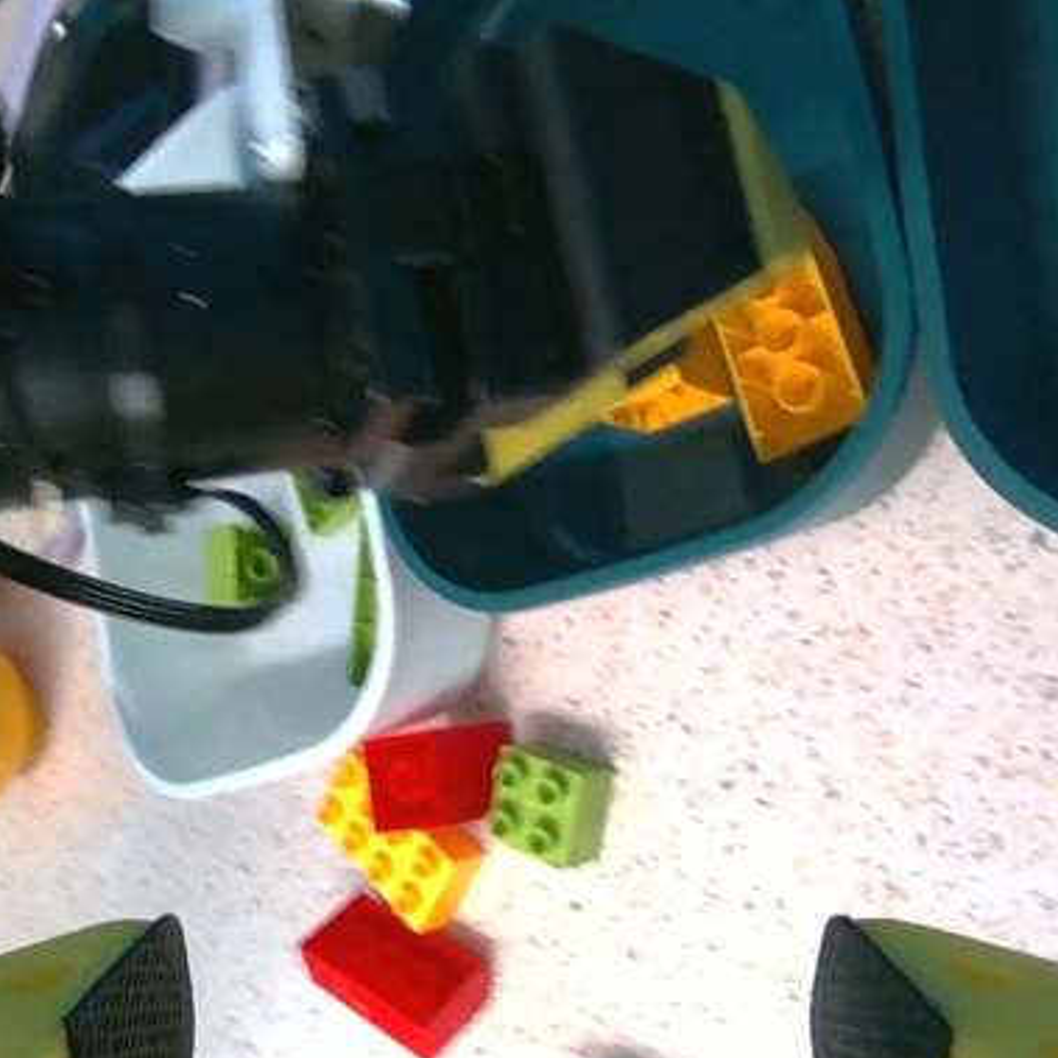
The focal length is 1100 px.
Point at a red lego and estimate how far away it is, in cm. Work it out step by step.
Location: (414, 986)
Edge pixels: (363, 1015), (421, 936)
Apparent size = √((421 − 363)² + (1015 − 936)²) = 98 px
True size ≈ 3.2 cm
Depth = focal length × true size ÷ apparent size = 1100 × 3.2 ÷ 98 = 35.9 cm
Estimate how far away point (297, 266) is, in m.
0.188
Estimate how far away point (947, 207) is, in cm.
23.0
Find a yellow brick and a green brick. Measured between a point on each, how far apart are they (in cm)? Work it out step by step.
Yellow brick: pixel (420, 869), depth ≈ 37.4 cm
Green brick: pixel (551, 794), depth ≈ 34.1 cm
Difference across the image ≈ 5.4 cm
Depth difference = 37.4 − 34.1 = 3.3 cm
Straight-line distance = √(difference across the image² + depth difference²) = √(5.4² + 3.3²) = 6.3 cm
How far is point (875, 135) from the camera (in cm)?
23.3
